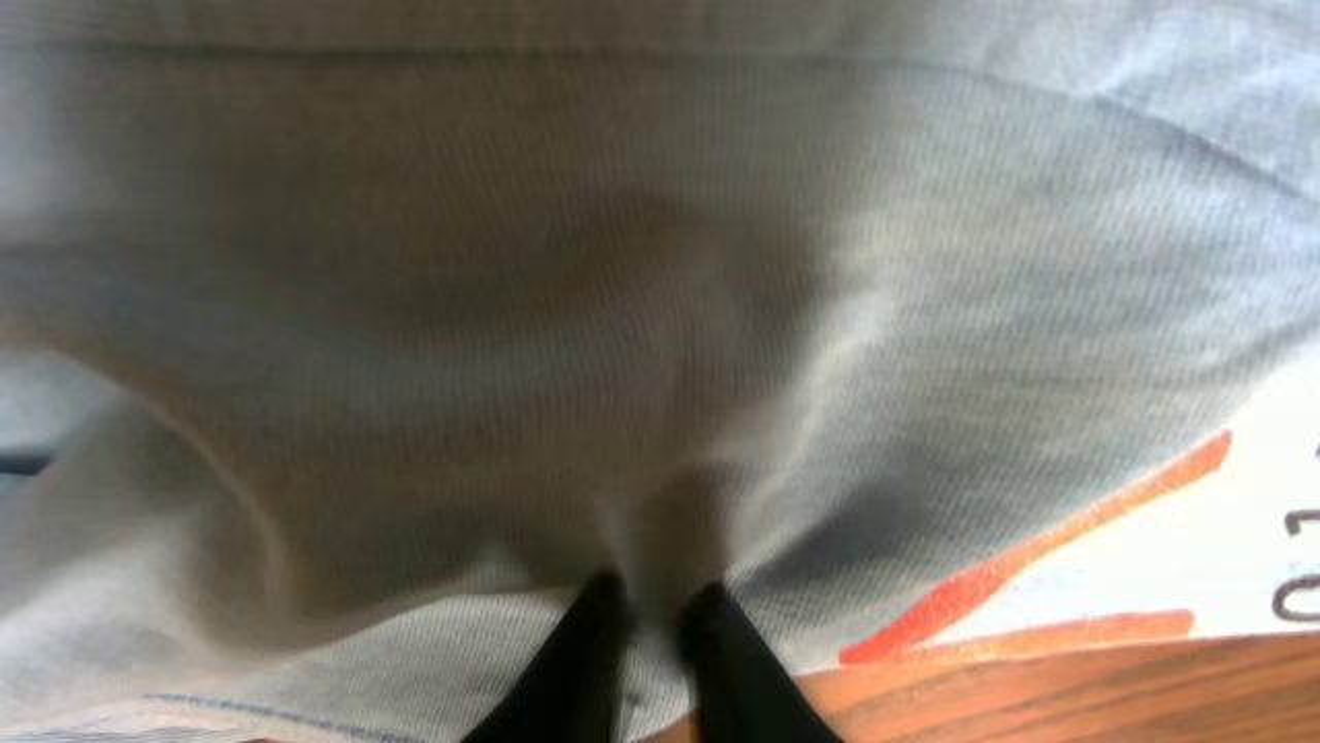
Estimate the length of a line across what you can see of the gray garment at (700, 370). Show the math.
True span ≈ 13.4 cm
Endpoints: (91, 370), (1271, 370)
Span in the image = 1271 - 91 = 1180 px
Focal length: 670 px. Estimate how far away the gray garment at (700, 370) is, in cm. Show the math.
Depth = focal length * true span / span in the image = 670 * 13.4 / 1180 = 7.6 cm
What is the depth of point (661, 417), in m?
0.08
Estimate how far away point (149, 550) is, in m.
0.08
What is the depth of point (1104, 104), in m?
0.06
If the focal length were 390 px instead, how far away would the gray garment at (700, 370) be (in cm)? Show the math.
Depth = focal length * true span / span in the image = 390 * 13.4 / 1180 = 4.4 cm
